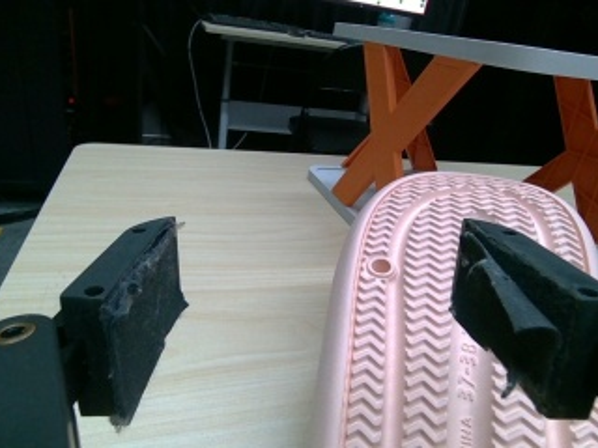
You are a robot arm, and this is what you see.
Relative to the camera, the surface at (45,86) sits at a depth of 1.482 meters.
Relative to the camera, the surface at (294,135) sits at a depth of 1.596 meters.
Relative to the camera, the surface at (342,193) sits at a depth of 0.406 meters.
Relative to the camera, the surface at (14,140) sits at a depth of 1.514 meters.
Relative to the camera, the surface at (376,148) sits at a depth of 0.350 meters.
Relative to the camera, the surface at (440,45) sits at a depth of 0.272 meters.
